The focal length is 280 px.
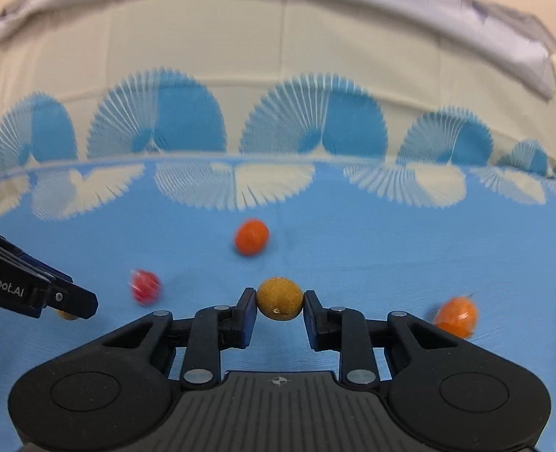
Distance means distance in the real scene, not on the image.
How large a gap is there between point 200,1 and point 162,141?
26.2 cm

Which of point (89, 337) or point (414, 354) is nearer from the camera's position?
point (414, 354)

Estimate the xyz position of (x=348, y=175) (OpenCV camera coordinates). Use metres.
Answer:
(0.111, -0.079, 0.422)

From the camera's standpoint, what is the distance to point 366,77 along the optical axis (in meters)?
0.418

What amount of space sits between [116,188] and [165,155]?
0.105m

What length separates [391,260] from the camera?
27.3 centimetres

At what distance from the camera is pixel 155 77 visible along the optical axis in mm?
388

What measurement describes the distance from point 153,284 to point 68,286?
9.2cm

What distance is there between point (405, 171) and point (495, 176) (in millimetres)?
242

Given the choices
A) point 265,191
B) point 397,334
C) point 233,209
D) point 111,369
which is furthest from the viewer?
point 265,191

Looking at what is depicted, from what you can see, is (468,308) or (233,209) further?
(233,209)

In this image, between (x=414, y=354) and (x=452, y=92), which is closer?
(x=414, y=354)

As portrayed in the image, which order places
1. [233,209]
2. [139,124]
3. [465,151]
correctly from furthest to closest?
1. [465,151]
2. [139,124]
3. [233,209]

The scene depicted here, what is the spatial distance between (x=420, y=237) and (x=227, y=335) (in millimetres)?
286

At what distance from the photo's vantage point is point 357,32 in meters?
0.383

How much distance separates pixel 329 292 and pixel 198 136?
0.344 m

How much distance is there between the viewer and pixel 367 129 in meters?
0.459

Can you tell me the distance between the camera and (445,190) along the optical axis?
15.63 inches

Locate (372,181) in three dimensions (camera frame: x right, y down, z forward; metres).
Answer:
(0.148, -0.070, 0.411)

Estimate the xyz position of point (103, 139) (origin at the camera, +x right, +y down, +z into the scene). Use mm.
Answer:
(-321, -160, 417)

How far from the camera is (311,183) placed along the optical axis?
0.402 meters

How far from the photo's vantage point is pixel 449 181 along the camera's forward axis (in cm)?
42.0

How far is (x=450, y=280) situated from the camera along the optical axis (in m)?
0.247
